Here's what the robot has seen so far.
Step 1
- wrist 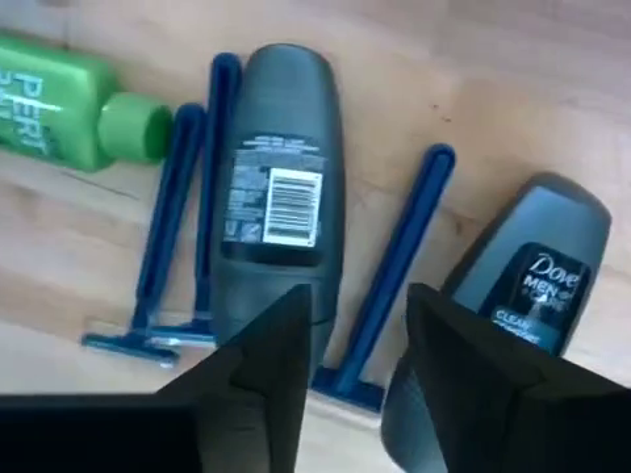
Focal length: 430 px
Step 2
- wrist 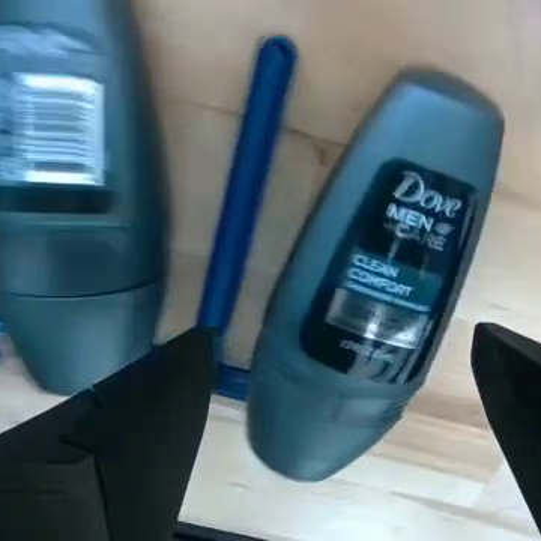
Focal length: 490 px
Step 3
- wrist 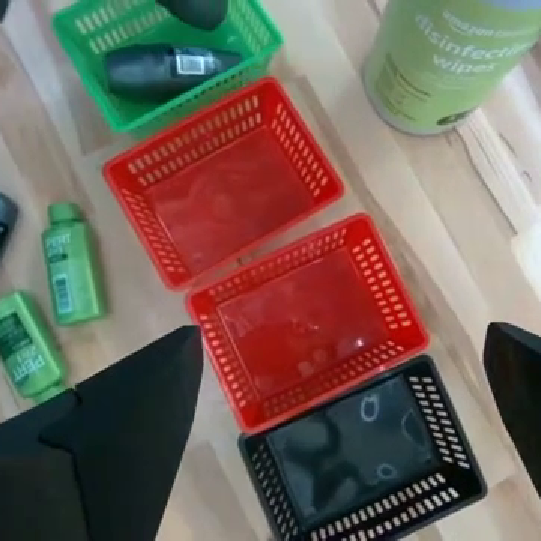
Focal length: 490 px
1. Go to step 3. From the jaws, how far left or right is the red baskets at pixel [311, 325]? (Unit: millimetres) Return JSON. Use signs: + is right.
{"right_mm": -8}
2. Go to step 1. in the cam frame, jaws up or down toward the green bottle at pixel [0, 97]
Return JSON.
{"result": "up"}
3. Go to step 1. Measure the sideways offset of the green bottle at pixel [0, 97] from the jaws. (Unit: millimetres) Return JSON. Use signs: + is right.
{"right_mm": -114}
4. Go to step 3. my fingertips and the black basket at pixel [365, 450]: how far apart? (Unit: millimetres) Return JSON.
{"result_mm": 322}
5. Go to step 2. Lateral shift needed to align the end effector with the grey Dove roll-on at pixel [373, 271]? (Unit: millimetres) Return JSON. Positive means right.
{"right_mm": 5}
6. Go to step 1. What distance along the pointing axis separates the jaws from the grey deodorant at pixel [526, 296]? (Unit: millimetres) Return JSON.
{"result_mm": 21}
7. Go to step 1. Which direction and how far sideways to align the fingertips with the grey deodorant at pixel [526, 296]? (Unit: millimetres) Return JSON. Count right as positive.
{"right_mm": 51}
